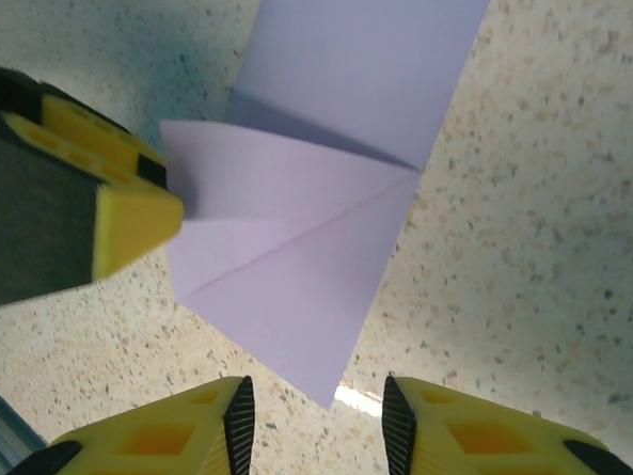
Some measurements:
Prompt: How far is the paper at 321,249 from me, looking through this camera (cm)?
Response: 16.5 centimeters

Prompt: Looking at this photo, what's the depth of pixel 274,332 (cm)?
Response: 17.7 centimeters

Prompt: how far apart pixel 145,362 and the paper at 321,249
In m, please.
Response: 0.128 meters

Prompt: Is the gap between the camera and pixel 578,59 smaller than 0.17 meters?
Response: yes

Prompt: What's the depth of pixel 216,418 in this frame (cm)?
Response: 7.0 centimeters

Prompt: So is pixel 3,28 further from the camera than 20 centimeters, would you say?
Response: yes

